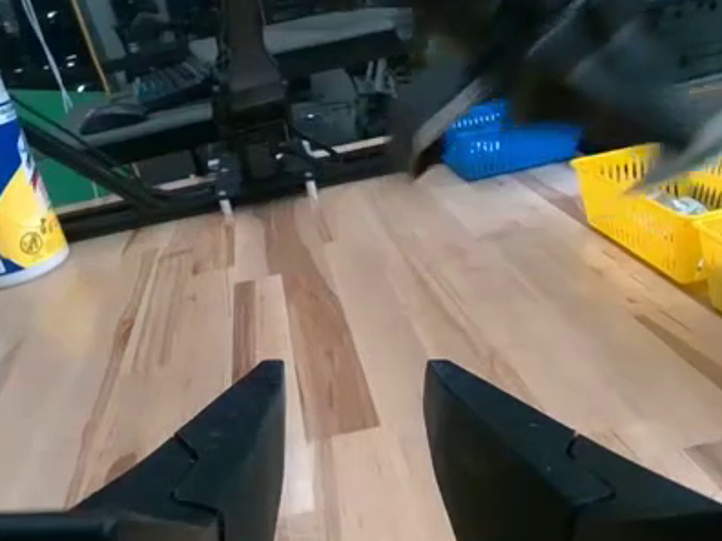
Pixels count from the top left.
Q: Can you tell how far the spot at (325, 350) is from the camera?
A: The distance between the lens and the spot at (325, 350) is 16.4 inches.
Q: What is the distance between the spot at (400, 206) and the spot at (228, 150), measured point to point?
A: The 3D distance between the spot at (400, 206) and the spot at (228, 150) comes to 10.2 inches.
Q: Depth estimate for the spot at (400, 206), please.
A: By my estimate, the spot at (400, 206) is 25.4 inches from the camera.
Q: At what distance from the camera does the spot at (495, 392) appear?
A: The depth at the spot at (495, 392) is 3.6 inches.
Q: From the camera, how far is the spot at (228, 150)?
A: The distance from the camera to the spot at (228, 150) comes out to 30.0 inches.
